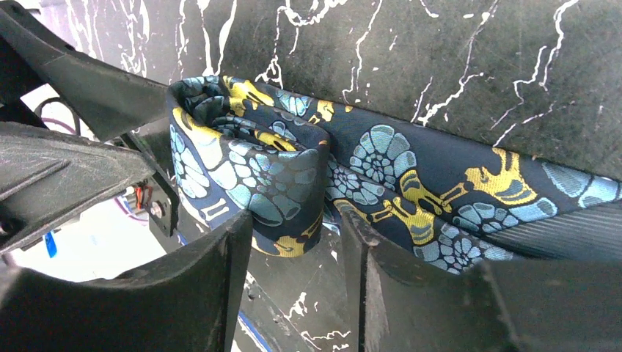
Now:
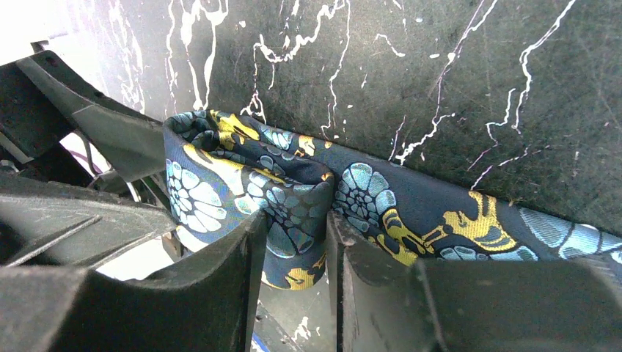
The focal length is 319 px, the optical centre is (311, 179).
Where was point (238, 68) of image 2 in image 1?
[257, 33]
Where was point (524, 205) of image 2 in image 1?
[545, 160]
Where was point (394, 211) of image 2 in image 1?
[414, 172]
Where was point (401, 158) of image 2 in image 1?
[424, 120]
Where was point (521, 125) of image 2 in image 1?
[549, 82]
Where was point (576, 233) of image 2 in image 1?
[595, 183]
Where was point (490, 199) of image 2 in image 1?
[513, 155]
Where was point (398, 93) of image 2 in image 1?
[427, 54]
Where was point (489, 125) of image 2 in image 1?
[517, 83]
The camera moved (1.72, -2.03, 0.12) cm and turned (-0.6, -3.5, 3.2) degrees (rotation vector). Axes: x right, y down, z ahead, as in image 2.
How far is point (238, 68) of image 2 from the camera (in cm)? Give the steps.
Match in image 1: (257, 33)
Lens distortion: small
Corrected for the turn = (257, 33) rotated by (0.6, 3.5, -3.2) degrees = (269, 33)
Parallax in y = 33 - 68 = -35 px
Pixels from centre = 33 - 179 = -146 px
Depth = (focal length * move down - pixels from centre * move ahead) / parallax = (319 * (-2.03) - (-146) * 0.12) / (-35) = (-647.57 - (-17.52)) / (-35) = -630.05 / (-35) = 18.0 cm
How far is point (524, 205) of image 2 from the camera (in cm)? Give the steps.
Match in image 1: (545, 160)
Lens distortion: small
Corrected for the turn = (545, 160) rotated by (0.6, 3.5, -3.2) degrees = (575, 141)
Parallax in y = 141 - 205 = -64 px
Pixels from centre = 141 - 179 = -38 px
Depth = (focal length * move down - pixels from centre * move ahead) / parallax = (319 * (-2.03) - (-38) * 0.12) / (-64) = (-647.57 - (-4.56)) / (-64) = -643.01 / (-64) = 10.0 cm
